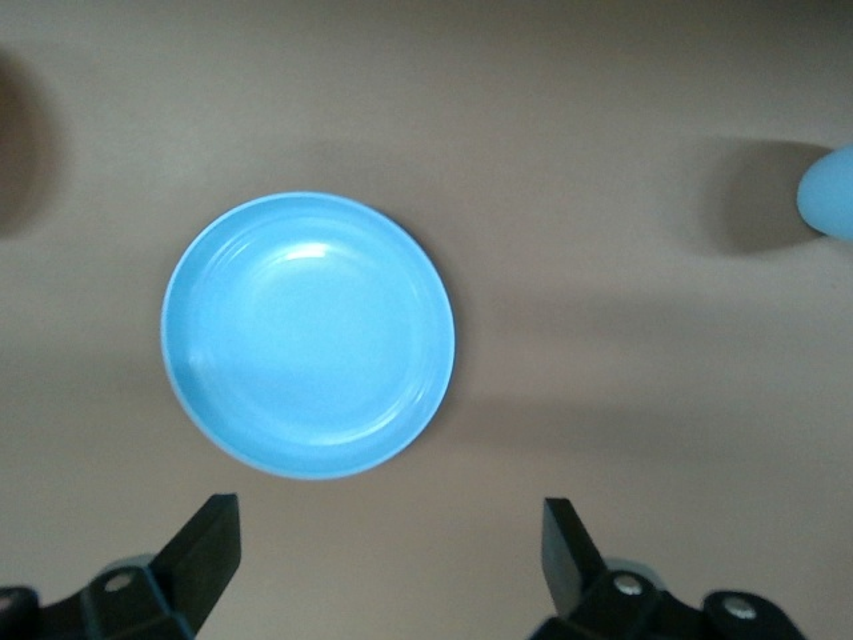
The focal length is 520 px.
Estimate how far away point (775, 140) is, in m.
0.347
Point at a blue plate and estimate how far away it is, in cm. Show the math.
Pixel: (309, 334)
Edge pixels: (160, 336), (455, 336)
Apparent size = 455 - 160 = 295 px
Real size ~ 20.0 cm
Distance from the camera = focal length * real size / apparent size = 520 * 20.0 / 295 = 35.3 cm
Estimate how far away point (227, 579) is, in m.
0.141
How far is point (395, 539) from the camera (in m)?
0.402
